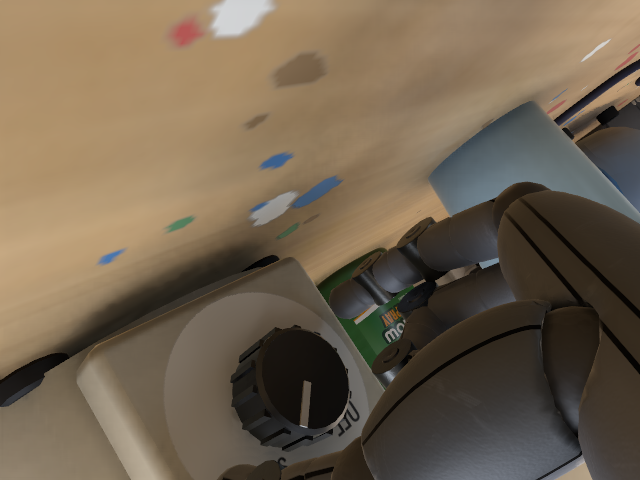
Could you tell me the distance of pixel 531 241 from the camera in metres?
0.096

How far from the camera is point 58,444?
0.150 m

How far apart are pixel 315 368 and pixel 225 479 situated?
0.040 m

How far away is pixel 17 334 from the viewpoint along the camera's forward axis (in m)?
0.128

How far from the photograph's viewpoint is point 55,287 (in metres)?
0.117

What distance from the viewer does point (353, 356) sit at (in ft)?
0.612

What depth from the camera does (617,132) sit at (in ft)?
2.015

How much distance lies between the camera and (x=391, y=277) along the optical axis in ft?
0.521

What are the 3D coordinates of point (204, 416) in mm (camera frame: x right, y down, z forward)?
(-31, 47, 148)

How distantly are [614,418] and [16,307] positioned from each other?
109mm

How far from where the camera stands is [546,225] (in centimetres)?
9.6

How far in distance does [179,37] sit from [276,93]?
31 millimetres

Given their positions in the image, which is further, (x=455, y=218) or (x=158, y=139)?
(x=455, y=218)

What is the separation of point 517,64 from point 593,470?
0.152 m

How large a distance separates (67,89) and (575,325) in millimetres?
72

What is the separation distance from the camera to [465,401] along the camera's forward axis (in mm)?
77

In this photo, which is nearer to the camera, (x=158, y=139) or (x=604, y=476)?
(x=604, y=476)

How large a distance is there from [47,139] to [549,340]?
0.072 metres

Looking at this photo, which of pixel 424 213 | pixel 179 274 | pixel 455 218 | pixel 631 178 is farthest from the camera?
pixel 631 178

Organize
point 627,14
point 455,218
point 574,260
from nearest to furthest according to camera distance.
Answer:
point 574,260, point 455,218, point 627,14

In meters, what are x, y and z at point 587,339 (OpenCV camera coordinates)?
(0.036, 0.013, 0.073)

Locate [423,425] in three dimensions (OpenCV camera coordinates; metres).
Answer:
(0.015, 0.027, 0.080)

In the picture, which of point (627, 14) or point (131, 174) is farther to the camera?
point (627, 14)
